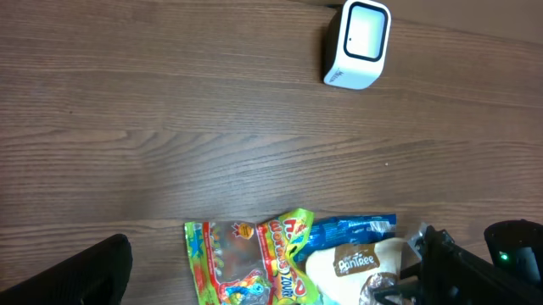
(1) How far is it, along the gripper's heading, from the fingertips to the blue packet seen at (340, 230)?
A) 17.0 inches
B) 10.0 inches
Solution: B
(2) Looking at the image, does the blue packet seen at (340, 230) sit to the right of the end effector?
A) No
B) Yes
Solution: B
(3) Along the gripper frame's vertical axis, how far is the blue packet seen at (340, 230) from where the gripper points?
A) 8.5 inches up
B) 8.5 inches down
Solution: B
